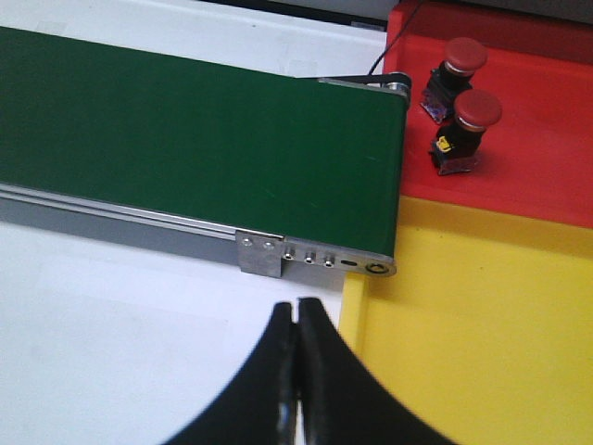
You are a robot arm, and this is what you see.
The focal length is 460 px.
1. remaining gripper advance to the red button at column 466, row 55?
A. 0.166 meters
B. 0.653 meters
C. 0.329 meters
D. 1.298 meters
C
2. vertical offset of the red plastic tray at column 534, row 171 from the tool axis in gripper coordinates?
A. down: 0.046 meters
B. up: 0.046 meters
A
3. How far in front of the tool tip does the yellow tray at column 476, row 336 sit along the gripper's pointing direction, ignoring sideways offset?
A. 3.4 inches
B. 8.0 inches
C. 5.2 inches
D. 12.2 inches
B
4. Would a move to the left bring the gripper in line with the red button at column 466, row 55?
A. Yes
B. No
B
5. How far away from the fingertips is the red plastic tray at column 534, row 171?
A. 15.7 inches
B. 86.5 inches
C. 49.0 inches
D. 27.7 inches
A
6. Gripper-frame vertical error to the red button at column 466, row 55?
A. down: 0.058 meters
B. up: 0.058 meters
B
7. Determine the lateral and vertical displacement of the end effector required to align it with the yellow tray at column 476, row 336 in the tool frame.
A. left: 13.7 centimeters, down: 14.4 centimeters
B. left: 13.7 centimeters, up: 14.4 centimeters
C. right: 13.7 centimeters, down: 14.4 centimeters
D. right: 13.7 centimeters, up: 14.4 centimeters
C
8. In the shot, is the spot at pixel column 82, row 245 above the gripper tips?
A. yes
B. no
A
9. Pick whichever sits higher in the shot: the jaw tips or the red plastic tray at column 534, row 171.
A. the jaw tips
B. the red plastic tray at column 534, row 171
B
